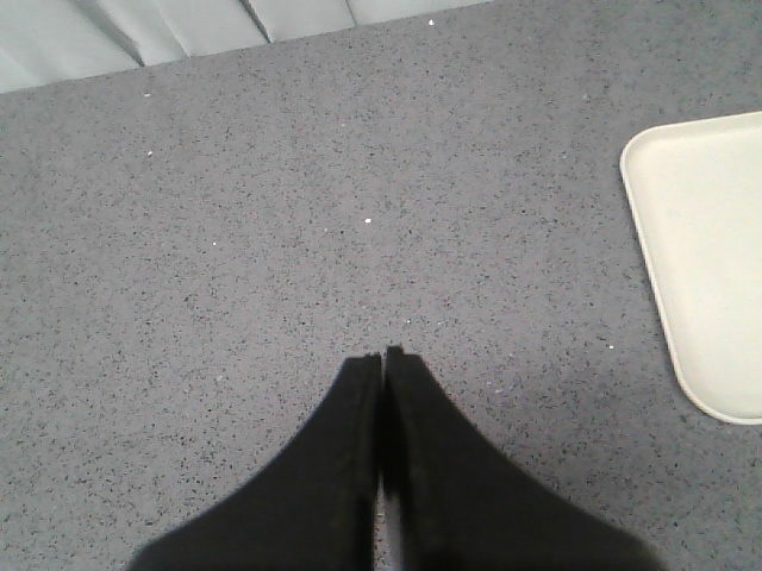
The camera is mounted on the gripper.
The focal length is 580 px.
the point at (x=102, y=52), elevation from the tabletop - 3 centimetres
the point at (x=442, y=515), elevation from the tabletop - 32 centimetres
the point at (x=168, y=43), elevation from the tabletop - 2 centimetres
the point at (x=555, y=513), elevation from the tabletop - 32 centimetres
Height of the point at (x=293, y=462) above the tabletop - 31 centimetres
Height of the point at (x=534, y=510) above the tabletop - 32 centimetres
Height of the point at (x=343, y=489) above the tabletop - 32 centimetres
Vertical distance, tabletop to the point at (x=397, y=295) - 0 centimetres
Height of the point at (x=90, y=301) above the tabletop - 0 centimetres
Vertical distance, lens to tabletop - 39 centimetres
